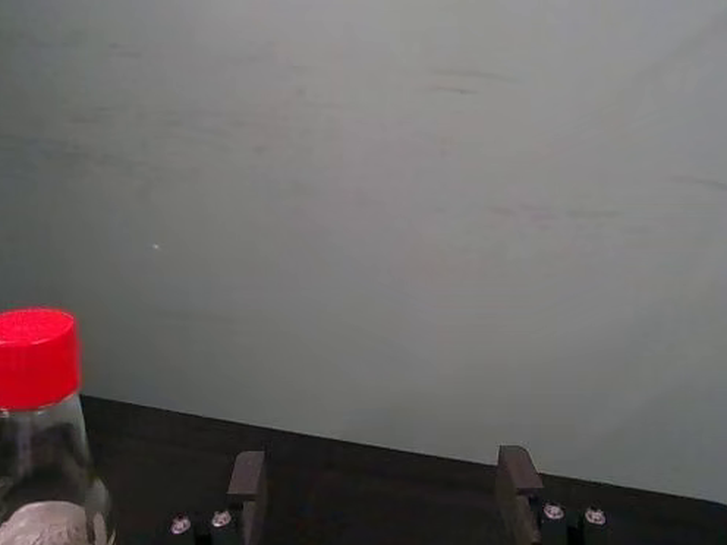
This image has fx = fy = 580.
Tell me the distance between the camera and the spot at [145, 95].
Somewhere near 68.8 cm.
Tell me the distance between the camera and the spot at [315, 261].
Somewhere near 72.4 cm.
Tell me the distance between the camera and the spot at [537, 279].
Somewhere near 70.0 cm.
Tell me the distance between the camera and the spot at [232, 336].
Somewhere near 76.7 cm.
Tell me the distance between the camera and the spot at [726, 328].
Somewhere near 69.5 cm.
